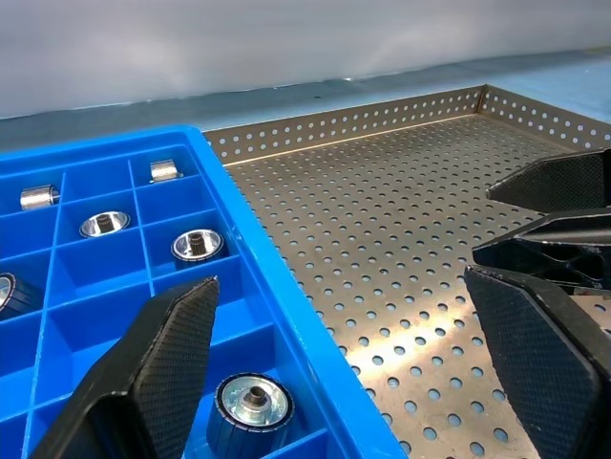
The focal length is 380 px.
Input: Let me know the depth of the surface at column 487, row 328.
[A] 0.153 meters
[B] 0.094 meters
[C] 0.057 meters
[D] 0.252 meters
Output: B
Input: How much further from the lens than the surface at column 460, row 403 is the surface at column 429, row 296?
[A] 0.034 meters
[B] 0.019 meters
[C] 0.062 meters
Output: C
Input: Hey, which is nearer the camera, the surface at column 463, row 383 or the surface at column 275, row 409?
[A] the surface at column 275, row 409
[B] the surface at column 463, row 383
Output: A
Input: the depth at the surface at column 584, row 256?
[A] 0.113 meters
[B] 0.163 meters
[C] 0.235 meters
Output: A
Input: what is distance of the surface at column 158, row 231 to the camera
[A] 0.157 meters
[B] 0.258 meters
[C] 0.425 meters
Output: B
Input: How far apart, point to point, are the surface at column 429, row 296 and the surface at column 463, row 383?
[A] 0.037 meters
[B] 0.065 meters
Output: B
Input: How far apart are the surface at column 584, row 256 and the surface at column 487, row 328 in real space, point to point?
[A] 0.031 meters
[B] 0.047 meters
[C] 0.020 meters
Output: B
